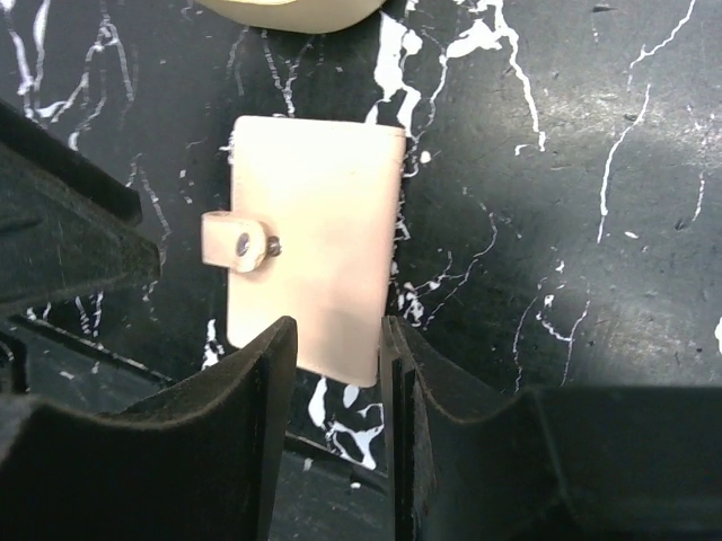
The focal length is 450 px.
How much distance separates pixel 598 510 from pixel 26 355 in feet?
1.164

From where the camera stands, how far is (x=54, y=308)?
0.876 ft

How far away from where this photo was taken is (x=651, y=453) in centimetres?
3.1

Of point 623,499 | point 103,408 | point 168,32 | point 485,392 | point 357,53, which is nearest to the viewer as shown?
point 623,499

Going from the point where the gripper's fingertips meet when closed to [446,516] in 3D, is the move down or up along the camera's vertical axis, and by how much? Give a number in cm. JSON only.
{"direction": "down", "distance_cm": 2.0}

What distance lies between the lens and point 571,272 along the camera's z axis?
164mm

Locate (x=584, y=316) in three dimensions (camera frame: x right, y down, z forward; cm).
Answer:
(8.4, 1.6, 16.5)

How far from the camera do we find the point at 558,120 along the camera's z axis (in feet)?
0.513

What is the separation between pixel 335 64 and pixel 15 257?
132 millimetres

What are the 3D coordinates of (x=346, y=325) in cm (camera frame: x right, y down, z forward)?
(-0.6, 2.1, 18.2)

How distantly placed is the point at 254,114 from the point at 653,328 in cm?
18.2

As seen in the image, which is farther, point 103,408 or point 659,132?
point 103,408

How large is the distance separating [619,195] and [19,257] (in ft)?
0.604

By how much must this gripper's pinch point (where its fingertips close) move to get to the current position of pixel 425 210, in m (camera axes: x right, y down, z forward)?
(0.034, -0.043, 0.029)

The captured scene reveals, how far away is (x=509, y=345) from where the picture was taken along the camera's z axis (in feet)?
0.581

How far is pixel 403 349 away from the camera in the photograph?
0.109m

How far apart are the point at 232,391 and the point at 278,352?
32mm

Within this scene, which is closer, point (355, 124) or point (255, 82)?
point (355, 124)

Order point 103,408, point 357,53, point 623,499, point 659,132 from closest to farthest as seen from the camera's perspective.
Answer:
point 623,499, point 659,132, point 357,53, point 103,408

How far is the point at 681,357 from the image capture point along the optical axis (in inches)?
6.17

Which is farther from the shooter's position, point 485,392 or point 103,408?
point 103,408

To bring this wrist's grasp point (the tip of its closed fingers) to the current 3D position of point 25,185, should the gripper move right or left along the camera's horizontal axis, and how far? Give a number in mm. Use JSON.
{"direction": "left", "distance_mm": 75}

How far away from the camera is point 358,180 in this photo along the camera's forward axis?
171mm

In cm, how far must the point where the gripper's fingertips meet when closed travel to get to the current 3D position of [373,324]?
3.3

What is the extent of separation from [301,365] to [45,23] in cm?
22.2

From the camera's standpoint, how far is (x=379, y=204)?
0.170m

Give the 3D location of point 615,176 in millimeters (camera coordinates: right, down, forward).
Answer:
(89, -34, 154)
